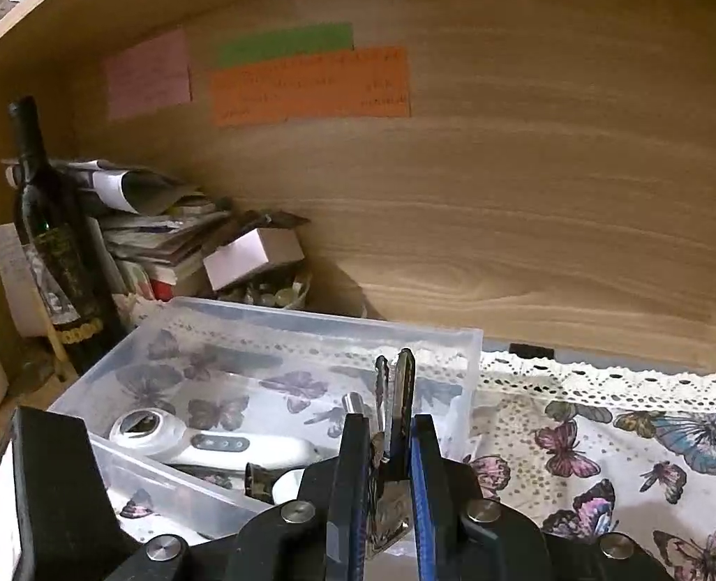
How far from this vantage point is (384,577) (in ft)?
0.643

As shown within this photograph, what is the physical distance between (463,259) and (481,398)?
0.133 metres

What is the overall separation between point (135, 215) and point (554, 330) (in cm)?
42.2

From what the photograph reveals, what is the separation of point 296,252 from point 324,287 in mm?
50

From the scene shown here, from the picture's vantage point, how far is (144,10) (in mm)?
290

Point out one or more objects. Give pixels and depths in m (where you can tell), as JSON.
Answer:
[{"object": "dark wine bottle", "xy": [53, 253], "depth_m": 0.320}, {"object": "butterfly cloth", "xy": [639, 490], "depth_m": 0.211}, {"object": "small white box", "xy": [248, 250], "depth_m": 0.379}, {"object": "clear plastic box", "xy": [451, 344]}]

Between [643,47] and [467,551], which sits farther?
[643,47]

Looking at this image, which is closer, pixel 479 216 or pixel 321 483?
pixel 321 483

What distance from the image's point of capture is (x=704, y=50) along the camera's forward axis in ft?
0.704

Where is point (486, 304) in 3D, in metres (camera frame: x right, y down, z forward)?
(0.121, 0.012, 0.397)

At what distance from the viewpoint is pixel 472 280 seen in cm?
39.2

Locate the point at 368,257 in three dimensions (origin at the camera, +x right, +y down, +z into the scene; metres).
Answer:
(0.010, -0.032, 0.421)

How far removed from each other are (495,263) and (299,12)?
0.291m

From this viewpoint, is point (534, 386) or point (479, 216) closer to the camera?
point (534, 386)

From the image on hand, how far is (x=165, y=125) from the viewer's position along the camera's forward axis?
435mm

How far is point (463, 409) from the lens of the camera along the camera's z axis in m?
0.211

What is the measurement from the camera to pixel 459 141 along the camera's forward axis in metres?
0.340

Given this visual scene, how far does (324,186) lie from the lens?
0.405m
